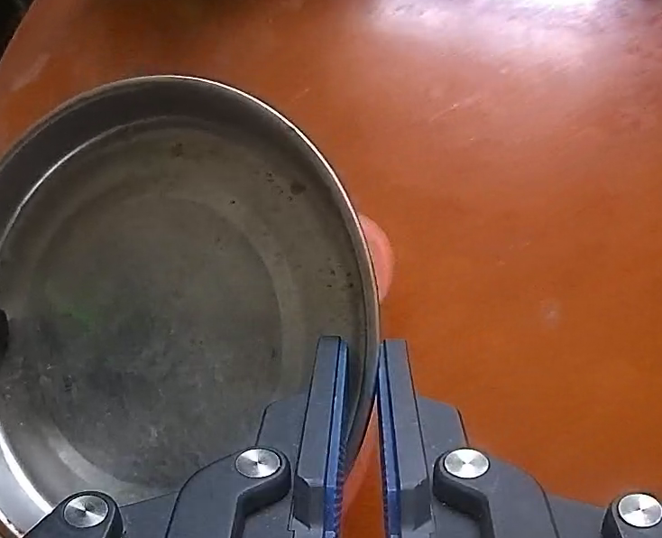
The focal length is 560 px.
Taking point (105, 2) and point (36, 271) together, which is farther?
point (105, 2)

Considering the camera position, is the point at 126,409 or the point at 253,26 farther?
the point at 253,26

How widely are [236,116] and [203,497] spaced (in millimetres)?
102

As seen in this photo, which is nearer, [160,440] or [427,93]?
[160,440]

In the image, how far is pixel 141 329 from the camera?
0.153 meters

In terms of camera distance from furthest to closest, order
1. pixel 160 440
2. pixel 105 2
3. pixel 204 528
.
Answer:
pixel 105 2, pixel 160 440, pixel 204 528

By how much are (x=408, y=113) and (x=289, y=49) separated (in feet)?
0.251

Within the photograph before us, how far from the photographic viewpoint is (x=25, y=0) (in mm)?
1379

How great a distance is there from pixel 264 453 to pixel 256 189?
0.261 ft

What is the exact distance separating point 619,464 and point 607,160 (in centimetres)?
13.6

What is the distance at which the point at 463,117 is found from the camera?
0.250 m

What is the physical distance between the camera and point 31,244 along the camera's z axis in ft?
0.531

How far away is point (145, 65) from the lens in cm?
29.0

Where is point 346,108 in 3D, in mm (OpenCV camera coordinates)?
(7, -77, 260)

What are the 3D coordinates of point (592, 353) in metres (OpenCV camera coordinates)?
(0.105, 0.036, 0.207)

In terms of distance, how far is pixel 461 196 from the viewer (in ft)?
0.779

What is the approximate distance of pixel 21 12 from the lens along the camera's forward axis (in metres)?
1.435

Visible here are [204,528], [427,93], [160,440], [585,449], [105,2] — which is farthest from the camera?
[105,2]

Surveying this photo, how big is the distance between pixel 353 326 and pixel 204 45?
0.723ft

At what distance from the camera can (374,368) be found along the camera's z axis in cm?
12.0

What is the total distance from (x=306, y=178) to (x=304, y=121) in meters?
0.129

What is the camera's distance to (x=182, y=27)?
29.6 cm

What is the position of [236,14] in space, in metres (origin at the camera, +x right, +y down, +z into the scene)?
(-0.056, -0.144, 0.292)
